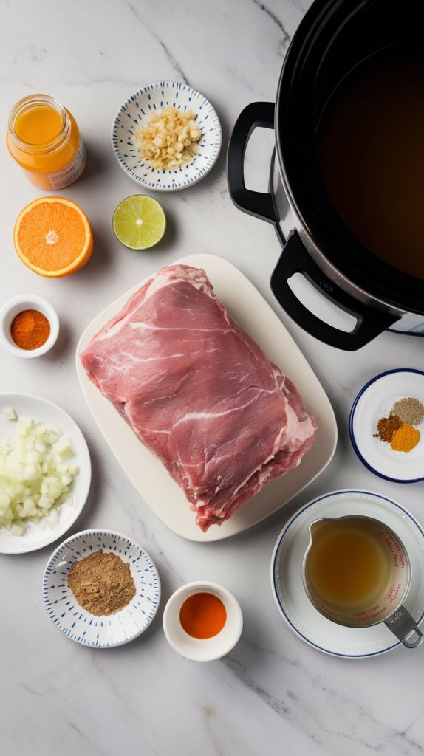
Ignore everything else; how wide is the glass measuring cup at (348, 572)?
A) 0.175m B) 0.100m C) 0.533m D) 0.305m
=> B
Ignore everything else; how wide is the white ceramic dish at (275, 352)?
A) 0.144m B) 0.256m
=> B
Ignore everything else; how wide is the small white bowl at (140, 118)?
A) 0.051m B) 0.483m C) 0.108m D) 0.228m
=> C
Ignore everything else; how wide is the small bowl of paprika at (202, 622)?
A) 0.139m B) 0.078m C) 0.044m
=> B
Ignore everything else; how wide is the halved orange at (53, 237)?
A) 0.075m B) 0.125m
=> A
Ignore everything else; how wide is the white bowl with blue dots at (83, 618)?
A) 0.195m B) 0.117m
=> B
